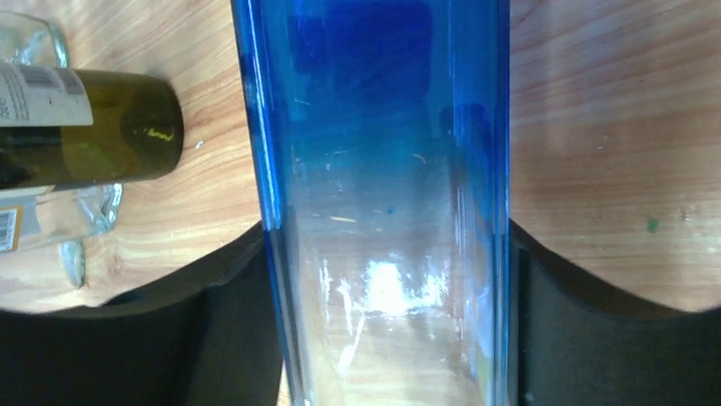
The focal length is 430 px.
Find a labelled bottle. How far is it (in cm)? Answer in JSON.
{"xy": [88, 122], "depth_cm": 24.3}
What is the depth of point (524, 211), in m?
0.161
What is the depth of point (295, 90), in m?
0.091
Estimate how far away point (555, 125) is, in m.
0.151
